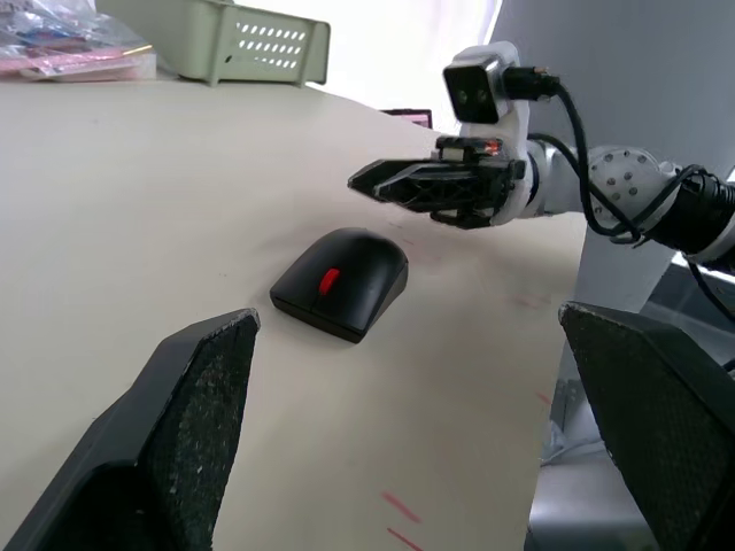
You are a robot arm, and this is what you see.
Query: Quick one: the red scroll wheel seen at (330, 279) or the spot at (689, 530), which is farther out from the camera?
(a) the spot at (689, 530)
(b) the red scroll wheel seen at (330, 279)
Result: b
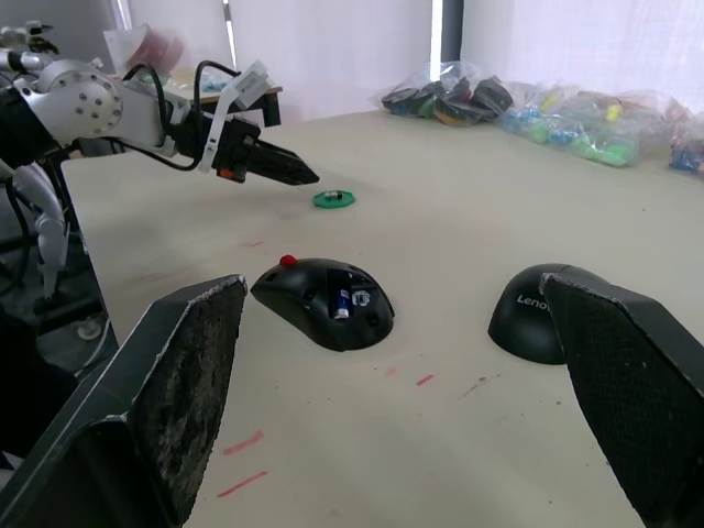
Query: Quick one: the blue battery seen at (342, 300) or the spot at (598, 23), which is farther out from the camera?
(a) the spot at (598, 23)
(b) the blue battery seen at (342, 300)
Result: a
